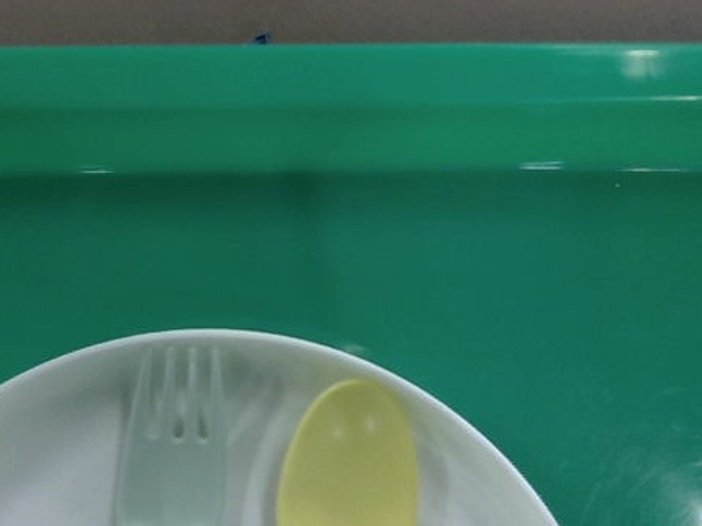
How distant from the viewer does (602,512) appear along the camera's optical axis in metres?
0.194

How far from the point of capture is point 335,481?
0.176 m

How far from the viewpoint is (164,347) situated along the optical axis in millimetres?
173

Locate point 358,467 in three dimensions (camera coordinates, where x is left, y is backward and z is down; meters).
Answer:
(-0.002, -0.177, 0.049)

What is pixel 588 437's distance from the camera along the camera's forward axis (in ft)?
0.637

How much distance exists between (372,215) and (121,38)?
8.3cm

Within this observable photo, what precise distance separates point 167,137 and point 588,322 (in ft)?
0.386

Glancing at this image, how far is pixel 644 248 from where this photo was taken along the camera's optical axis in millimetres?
196

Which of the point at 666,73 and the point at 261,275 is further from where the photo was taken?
the point at 261,275

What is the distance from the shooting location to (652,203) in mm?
196

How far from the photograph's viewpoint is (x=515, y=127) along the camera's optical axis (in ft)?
0.573

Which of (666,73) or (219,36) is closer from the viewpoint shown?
(666,73)

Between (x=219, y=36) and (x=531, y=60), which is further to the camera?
(x=219, y=36)

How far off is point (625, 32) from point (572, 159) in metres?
0.039

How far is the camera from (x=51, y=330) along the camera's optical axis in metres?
0.188

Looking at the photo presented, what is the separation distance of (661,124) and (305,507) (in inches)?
4.88

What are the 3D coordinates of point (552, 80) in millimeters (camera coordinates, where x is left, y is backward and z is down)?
(-44, -161, -40)

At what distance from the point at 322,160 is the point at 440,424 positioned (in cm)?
7.1

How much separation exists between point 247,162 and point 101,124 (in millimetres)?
38

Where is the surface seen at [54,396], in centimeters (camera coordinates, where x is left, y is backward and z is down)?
(7.2, -17.5, 3.2)

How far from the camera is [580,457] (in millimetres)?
194
